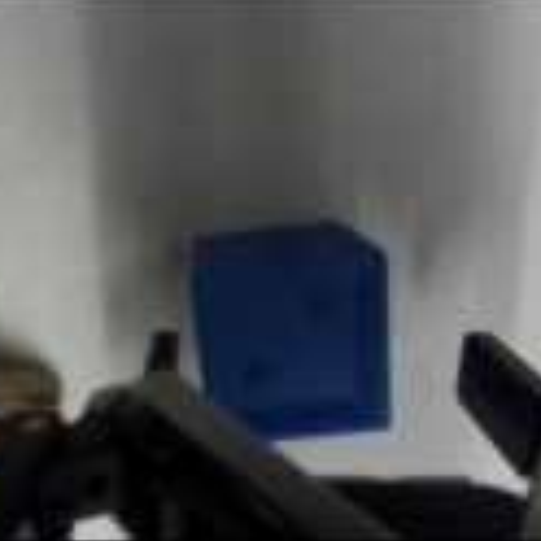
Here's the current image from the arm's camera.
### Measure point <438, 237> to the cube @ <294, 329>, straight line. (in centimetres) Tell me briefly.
About 7.7 centimeters, straight-line.

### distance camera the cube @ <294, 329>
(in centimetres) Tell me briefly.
Its depth is about 15.4 centimeters.

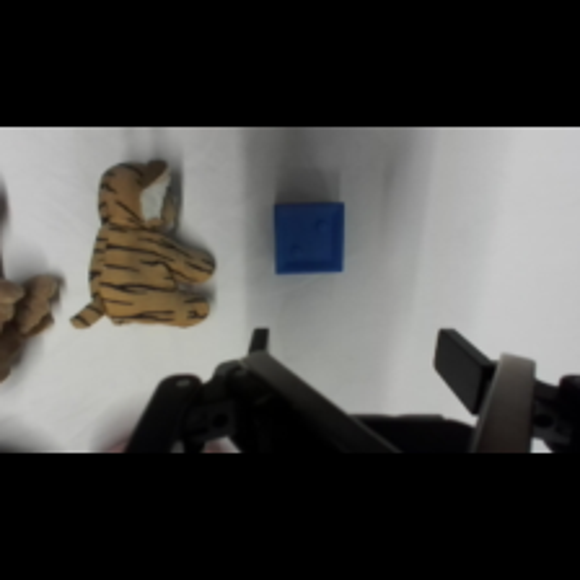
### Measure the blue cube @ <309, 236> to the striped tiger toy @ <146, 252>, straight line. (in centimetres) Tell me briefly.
About 12.7 centimeters, straight-line.

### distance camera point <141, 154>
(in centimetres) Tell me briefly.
Its depth is about 26.9 centimeters.

